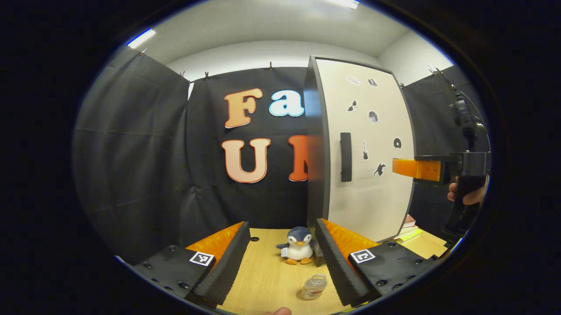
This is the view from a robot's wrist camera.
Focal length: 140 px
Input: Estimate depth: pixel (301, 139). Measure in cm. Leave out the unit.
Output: 71.9
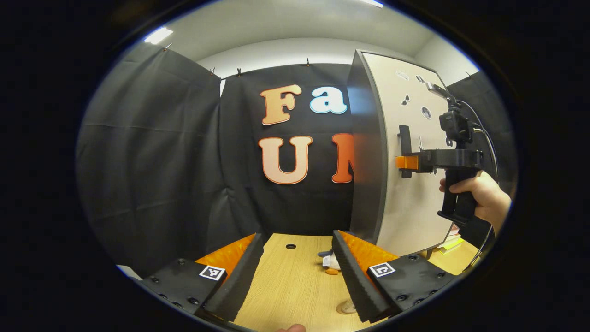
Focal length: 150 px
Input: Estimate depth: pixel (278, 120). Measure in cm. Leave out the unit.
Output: 71.2
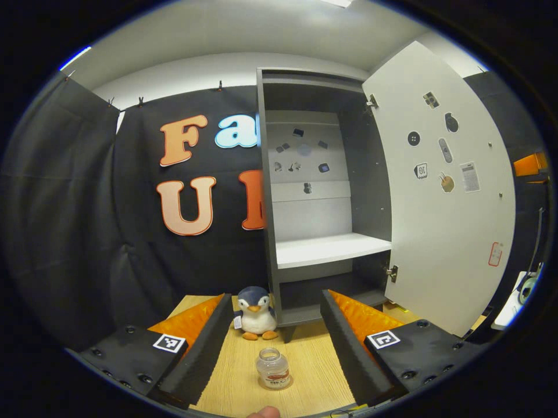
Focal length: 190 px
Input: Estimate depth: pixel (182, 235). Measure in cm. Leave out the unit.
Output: 67.4
